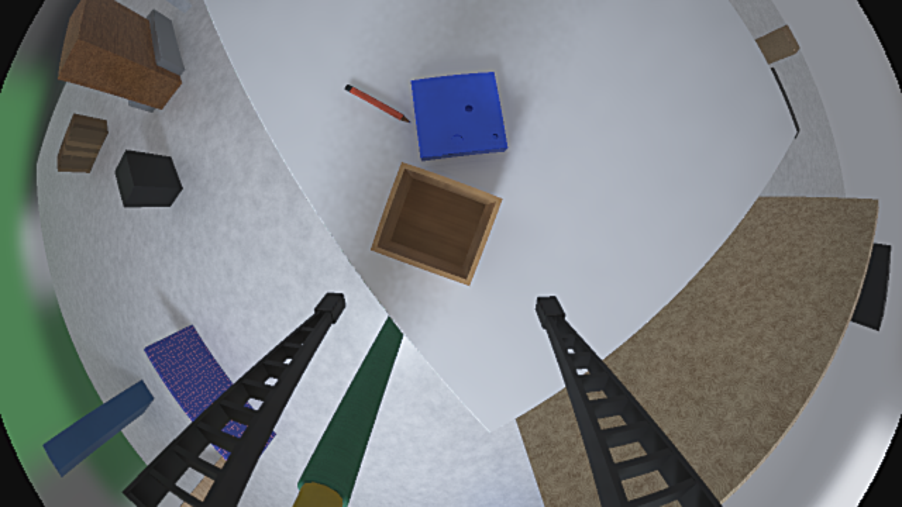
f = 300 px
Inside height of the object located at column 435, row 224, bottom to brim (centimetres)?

About 6 centimeters

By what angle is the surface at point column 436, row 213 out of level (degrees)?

About 0°

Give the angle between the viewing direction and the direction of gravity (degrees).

About 7°

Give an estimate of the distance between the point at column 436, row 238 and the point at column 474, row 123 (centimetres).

About 12 centimeters

